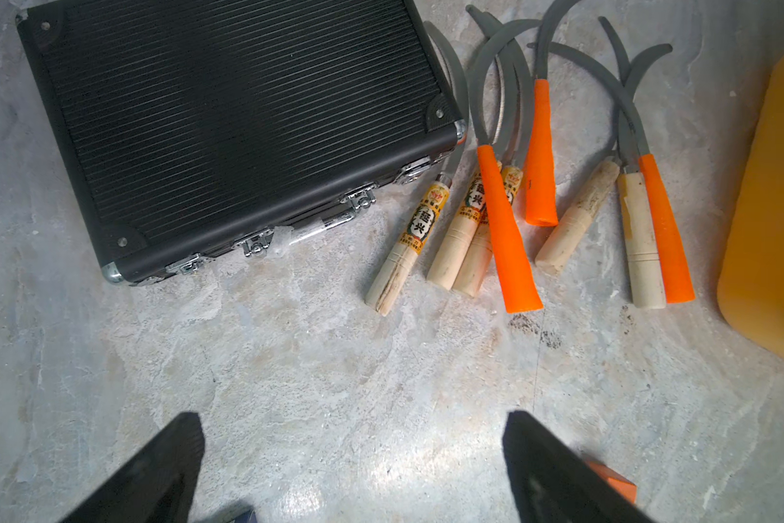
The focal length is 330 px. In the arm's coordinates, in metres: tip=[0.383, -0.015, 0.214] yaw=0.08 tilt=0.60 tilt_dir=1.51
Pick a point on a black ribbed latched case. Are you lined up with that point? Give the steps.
Black ribbed latched case: pixel (243, 86)
Where the gripper would land, going straight down: (331, 327)
Error right in the picture ≈ -0.070 m
Error up in the picture ≈ 0.178 m
Picture right, in the arm's axes = (cos(yaw), sin(yaw)) = (cos(0.08), sin(0.08)) = (0.997, 0.080)
Picture up, in the arm's axes = (-sin(yaw), cos(yaw)) = (-0.080, 0.997)
Move = error right * picture right + error up * picture up = -0.070 * (0.997, 0.080) + 0.178 * (-0.080, 0.997) = (-0.084, 0.172) m
New position = tip + move = (0.383, -0.015) + (-0.084, 0.172) = (0.299, 0.157) m
Distance to move = sqrt((-0.084)^2 + 0.172^2) = 0.191 m
Lined up (within 0.02 m)? 0.191 >= 0.02, so no
